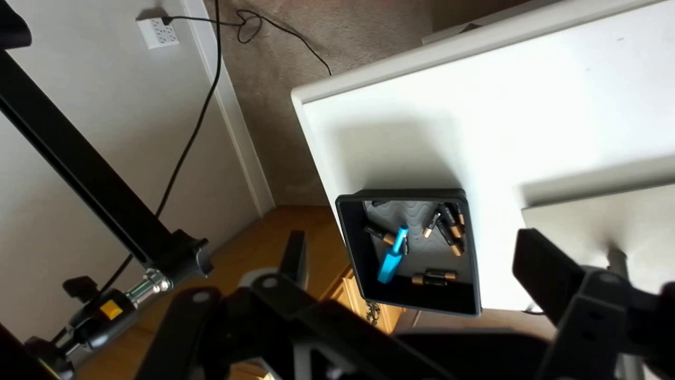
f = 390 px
**Question:** Check whether the distance from the camera to the surface at (x=21, y=238) exceeds 0.4 m.
**Answer:** Yes.

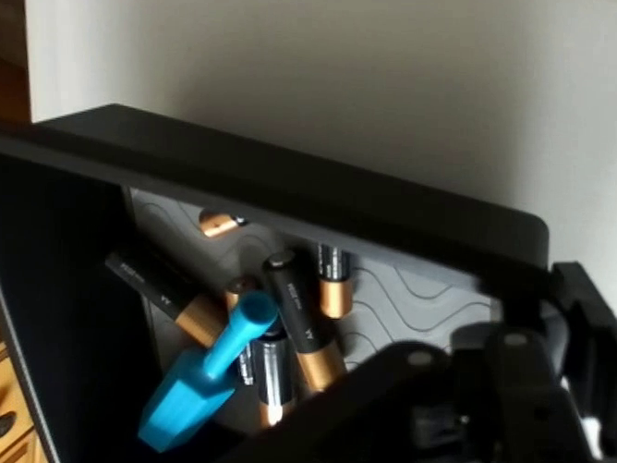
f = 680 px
**Question:** Check whether the distance from the camera to the open-topped box at pixel (x=295, y=171) exceeds 0.4 m.
**Answer:** No.

